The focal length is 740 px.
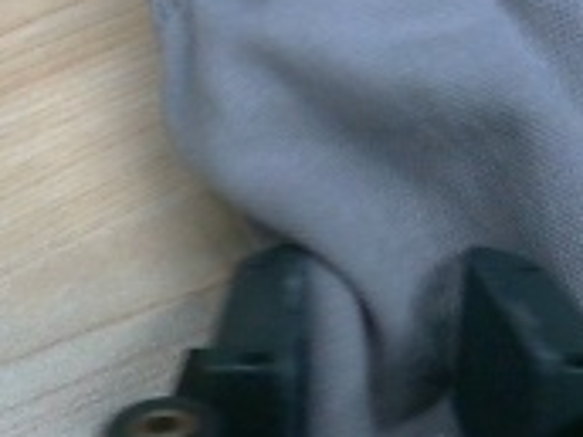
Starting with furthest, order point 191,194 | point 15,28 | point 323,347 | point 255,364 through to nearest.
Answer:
point 15,28, point 191,194, point 323,347, point 255,364

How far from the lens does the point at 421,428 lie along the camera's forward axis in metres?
0.093

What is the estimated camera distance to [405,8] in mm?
134

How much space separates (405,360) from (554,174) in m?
0.041

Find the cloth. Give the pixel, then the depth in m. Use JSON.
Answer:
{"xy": [344, 340], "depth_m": 0.097}

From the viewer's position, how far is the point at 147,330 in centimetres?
11.3

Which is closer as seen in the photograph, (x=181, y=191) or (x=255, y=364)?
(x=255, y=364)

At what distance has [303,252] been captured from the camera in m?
0.103

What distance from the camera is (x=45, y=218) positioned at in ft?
0.404

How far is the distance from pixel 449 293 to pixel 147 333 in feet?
0.151

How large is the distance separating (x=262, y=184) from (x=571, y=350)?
0.167ft

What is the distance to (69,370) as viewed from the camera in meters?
0.109

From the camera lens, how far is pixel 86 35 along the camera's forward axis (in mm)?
145

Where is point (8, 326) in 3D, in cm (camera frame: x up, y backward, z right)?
(-1.7, -11.3, -4.3)

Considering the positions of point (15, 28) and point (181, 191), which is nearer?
point (181, 191)

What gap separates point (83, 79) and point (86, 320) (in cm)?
4.9

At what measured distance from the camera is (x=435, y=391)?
97 millimetres

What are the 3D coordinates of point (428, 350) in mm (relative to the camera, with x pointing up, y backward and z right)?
(-18, -99, 19)
